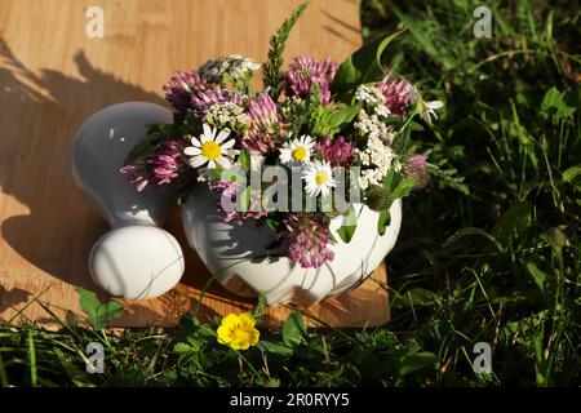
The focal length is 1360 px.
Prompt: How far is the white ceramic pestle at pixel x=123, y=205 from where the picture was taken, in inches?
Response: About 28.9in.

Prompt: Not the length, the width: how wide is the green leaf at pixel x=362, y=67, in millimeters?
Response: It measures about 20mm.

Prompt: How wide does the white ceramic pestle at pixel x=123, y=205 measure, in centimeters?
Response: Around 4.1cm, I'd say.

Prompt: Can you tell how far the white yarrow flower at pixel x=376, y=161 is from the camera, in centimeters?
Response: It's roughly 66.4cm from the lens.

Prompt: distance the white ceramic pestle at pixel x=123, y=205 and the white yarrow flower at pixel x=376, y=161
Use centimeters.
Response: Approximately 15.1cm.

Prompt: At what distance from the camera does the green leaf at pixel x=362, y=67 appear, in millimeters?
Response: The green leaf at pixel x=362, y=67 sits about 690mm away.

